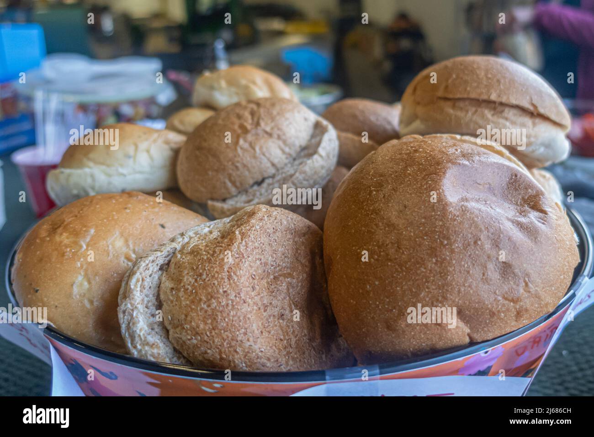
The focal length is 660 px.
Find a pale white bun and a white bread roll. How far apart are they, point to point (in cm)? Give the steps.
Pale white bun: at (117, 163), depth ≈ 40.2 cm
White bread roll: at (91, 260), depth ≈ 32.5 cm
Gap in the image plane ≈ 5.5 cm
Depth gap = 40.2 - 32.5 = 7.7 cm
Straight-line distance = √(gap in the image plane² + depth gap²) = √(5.5² + 7.7²) = 9.5 cm
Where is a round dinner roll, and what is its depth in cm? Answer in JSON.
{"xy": [441, 247], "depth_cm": 27.9}
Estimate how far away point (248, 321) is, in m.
0.29
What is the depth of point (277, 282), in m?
0.30
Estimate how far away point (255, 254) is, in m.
0.30
